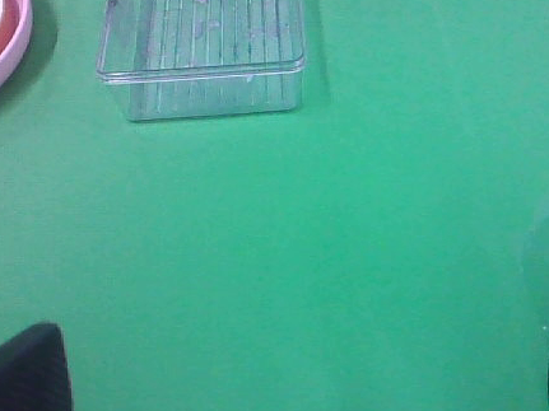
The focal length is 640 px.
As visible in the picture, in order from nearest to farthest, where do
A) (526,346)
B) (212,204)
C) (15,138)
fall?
1. (526,346)
2. (212,204)
3. (15,138)

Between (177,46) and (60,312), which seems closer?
(60,312)

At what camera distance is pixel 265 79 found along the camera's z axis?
0.41 metres

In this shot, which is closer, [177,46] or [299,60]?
[299,60]

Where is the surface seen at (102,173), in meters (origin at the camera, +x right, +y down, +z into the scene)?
(-0.110, -0.021, 0.414)

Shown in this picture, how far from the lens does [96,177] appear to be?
412 millimetres

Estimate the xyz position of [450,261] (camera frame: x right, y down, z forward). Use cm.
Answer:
(10.2, 3.3, 36.8)

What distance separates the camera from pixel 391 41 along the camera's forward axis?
1.537 feet

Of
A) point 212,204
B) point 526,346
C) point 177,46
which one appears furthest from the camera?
point 177,46

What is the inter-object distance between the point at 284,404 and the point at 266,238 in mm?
98

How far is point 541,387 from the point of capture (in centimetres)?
32.6

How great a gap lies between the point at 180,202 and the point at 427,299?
16.0 centimetres

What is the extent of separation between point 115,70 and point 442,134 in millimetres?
221

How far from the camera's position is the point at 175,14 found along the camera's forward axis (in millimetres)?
492

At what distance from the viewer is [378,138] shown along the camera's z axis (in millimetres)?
420

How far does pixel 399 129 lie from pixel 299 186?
81 millimetres

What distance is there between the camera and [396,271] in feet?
1.20

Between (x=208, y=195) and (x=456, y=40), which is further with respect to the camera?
(x=456, y=40)

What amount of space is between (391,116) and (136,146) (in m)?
0.17

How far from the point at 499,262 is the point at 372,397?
110 millimetres

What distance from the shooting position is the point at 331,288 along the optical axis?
0.36 metres

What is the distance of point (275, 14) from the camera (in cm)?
48.8

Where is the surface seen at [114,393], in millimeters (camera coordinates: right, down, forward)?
(-83, 97, 337)
